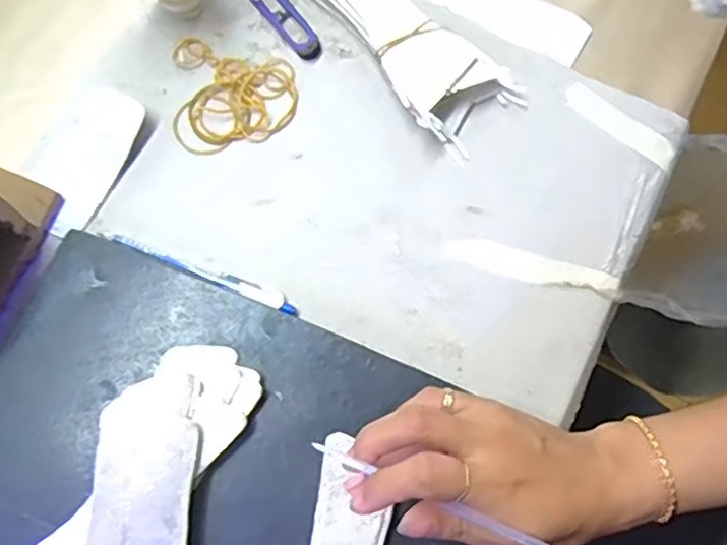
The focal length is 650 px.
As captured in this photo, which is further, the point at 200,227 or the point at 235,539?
the point at 200,227

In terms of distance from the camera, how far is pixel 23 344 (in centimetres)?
39.1

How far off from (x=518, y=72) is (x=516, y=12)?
0.176 ft

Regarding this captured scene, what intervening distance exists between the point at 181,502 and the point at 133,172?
21.9 cm

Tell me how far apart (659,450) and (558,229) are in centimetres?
15.9

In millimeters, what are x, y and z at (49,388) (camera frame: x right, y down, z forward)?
(-183, 68, 387)

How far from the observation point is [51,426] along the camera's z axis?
15.15 inches

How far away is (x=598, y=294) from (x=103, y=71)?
37.0 centimetres

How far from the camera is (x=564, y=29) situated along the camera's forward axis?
464 mm

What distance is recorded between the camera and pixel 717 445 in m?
0.329

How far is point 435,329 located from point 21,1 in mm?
379

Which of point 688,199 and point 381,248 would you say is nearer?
point 381,248

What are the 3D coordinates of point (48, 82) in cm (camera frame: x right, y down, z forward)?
(-21.8, -13.1, 45.9)

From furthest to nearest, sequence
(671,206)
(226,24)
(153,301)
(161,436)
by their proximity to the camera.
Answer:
1. (671,206)
2. (226,24)
3. (153,301)
4. (161,436)

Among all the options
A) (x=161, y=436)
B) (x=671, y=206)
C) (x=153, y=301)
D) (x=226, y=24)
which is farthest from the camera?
(x=671, y=206)

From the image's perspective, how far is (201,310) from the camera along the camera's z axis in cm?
39.9

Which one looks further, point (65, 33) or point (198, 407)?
point (65, 33)

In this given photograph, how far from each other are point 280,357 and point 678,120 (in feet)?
1.041

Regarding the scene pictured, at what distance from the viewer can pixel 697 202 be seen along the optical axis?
0.630 meters

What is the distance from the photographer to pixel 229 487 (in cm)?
37.3

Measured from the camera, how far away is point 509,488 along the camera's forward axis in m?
0.302

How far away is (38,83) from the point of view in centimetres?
46.0

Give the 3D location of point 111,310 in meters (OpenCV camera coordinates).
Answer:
(-0.151, 0.023, 0.398)
